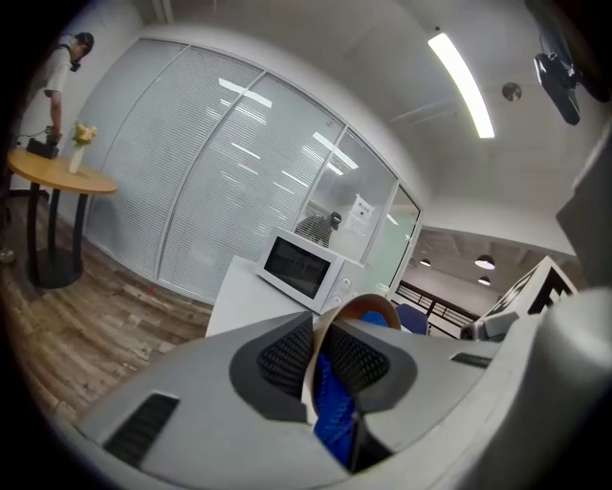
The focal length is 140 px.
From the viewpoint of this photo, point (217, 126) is 91.3 cm away.
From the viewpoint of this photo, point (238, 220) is 116.8 cm away.
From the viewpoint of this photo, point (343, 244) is 167.8 cm away.
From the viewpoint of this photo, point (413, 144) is 189.5 cm away.
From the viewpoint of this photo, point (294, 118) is 115.4 cm away.
